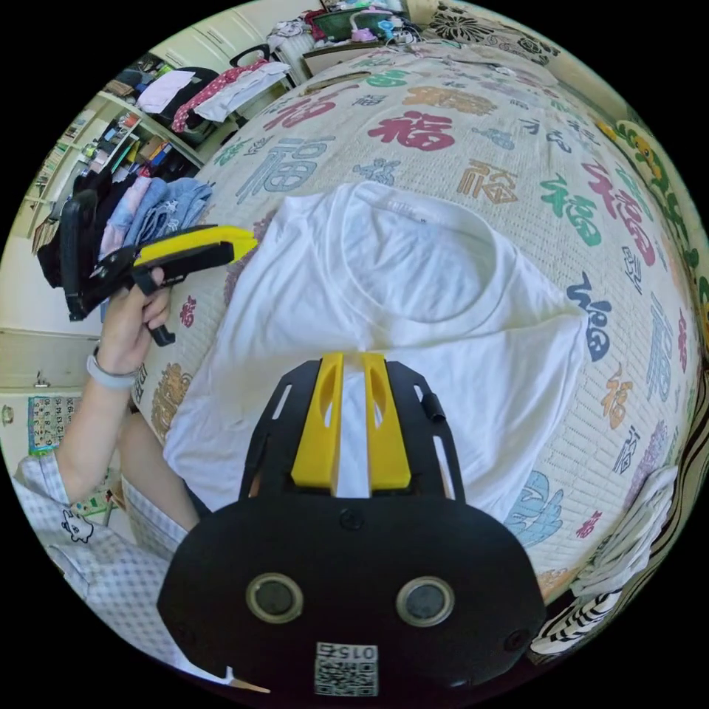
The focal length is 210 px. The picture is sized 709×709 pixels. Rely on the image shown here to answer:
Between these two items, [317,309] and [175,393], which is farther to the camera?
[175,393]

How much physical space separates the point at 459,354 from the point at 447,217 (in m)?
0.14

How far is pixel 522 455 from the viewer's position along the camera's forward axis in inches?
5.45

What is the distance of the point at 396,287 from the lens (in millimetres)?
177

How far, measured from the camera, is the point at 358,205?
7.50 inches

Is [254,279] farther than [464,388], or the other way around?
[254,279]

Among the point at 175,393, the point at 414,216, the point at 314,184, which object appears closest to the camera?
the point at 414,216

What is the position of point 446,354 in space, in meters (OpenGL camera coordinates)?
(0.079, 0.002, -0.163)

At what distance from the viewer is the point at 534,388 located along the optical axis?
138mm

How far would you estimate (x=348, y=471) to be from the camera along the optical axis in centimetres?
18.2

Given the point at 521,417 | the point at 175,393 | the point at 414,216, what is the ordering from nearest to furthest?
the point at 521,417 → the point at 414,216 → the point at 175,393

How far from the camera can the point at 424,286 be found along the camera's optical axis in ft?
0.56

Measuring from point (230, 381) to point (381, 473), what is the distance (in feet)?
0.75

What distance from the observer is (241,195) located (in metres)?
0.24

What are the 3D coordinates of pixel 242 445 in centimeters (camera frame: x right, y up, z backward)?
(-13.4, -10.8, -21.9)

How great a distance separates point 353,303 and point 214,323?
190 millimetres

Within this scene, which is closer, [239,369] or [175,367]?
[239,369]

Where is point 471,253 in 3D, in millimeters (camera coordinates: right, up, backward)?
(110, 95, -159)

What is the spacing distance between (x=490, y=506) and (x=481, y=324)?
0.17 metres

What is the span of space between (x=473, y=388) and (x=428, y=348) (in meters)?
0.05

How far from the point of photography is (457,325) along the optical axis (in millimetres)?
161

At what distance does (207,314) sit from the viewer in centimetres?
24.2

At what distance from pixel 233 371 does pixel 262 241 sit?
163 mm
